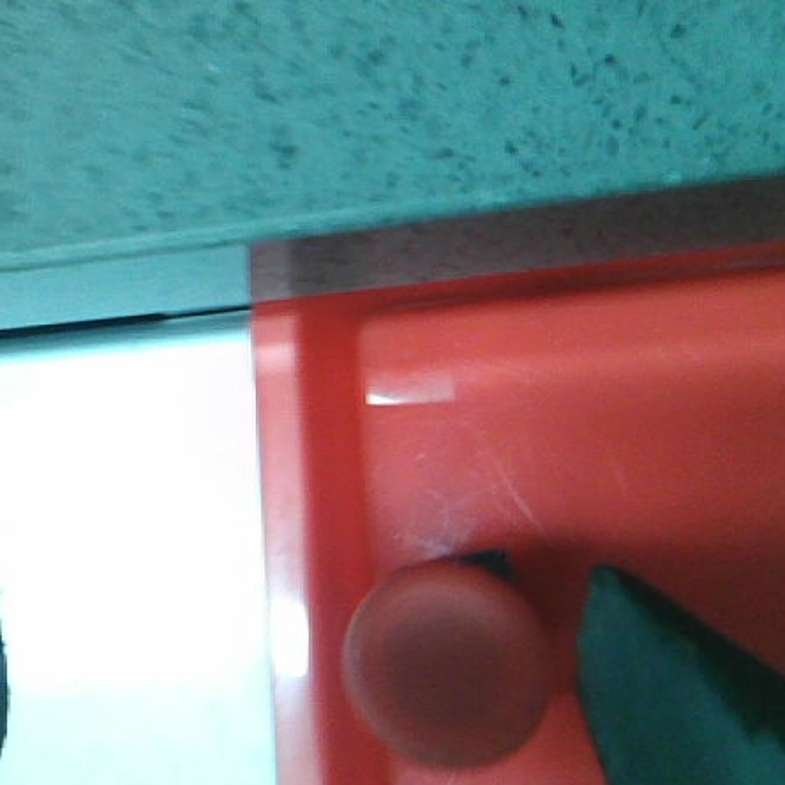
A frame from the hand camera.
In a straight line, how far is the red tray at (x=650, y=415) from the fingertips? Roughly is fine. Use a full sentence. The red tray is located 15 centimeters from the end effector's fingertips.
